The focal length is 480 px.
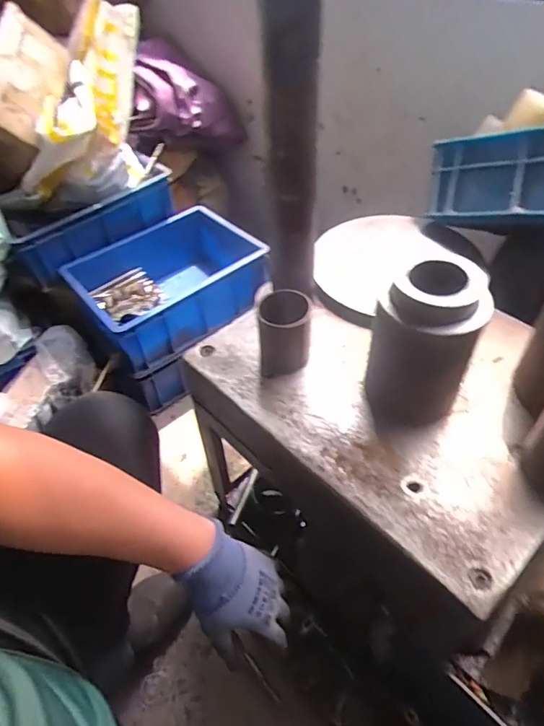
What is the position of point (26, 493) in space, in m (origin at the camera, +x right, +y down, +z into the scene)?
(-0.219, 0.117, 0.424)

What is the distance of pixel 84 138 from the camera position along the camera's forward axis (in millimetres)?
952

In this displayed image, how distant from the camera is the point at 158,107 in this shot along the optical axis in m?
1.162

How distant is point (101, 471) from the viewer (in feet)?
1.519

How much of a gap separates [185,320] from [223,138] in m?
0.626

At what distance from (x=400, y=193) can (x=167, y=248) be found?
60.6 cm

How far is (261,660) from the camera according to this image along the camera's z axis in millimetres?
771

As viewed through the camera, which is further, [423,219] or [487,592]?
[423,219]

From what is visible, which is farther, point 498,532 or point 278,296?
point 278,296

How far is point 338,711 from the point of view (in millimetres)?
698

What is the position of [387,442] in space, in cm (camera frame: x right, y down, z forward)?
(13.3, 9.2, 54.6)

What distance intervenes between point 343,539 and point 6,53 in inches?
46.67

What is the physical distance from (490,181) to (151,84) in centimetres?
85.7

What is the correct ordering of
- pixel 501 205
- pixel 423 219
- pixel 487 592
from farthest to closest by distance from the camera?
pixel 423 219, pixel 501 205, pixel 487 592

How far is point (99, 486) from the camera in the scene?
0.451m

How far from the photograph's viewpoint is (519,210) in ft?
2.194

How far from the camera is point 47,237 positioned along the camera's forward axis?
102.7 centimetres

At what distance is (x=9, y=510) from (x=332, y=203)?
1173 millimetres

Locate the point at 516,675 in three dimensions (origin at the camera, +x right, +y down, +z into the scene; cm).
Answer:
(27.0, 34.5, 52.6)

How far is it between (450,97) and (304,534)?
0.924 m

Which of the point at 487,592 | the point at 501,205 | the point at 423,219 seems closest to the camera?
the point at 487,592

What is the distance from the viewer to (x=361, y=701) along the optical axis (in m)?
0.701

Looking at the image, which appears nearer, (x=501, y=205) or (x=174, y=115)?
(x=501, y=205)
